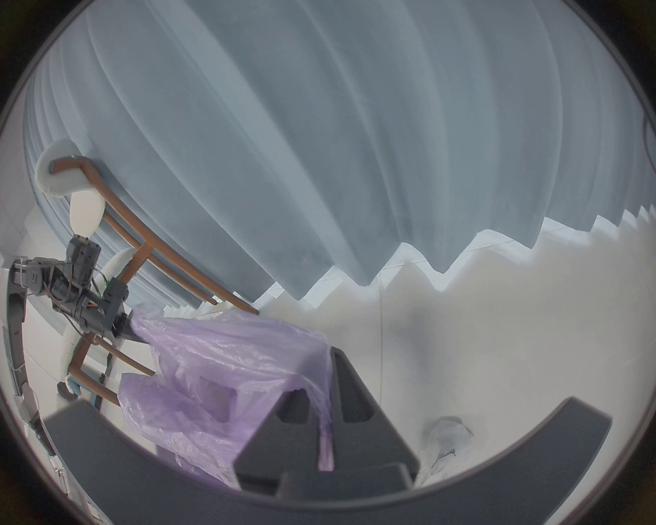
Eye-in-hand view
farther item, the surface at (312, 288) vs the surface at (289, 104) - The surface at (312, 288).
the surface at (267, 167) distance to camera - 0.284 metres.
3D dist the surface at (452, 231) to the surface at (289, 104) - 0.302 metres.
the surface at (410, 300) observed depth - 0.336 metres.
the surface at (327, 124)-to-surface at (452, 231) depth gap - 0.051 metres.
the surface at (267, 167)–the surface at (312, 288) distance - 0.324 metres.
